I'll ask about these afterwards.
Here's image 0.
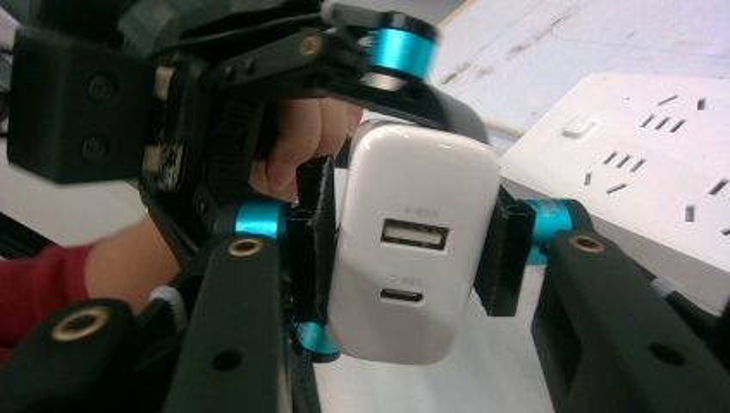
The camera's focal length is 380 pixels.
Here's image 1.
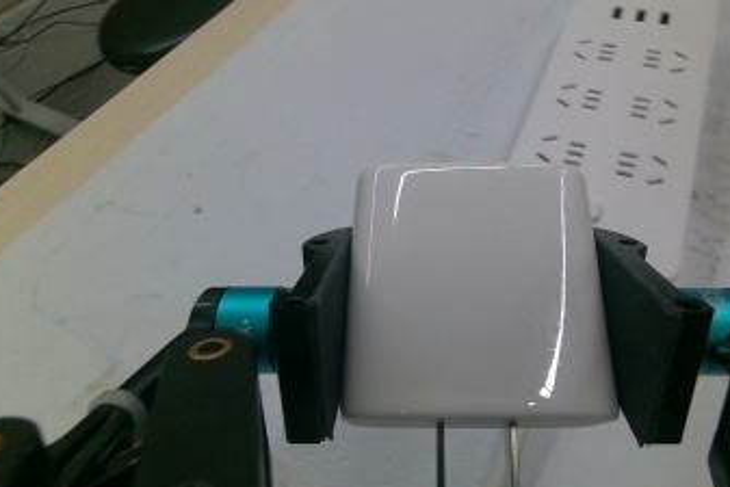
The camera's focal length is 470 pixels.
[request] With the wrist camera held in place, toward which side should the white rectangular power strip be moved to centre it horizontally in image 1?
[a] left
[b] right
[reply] a
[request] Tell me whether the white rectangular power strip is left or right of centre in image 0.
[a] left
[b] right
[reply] b
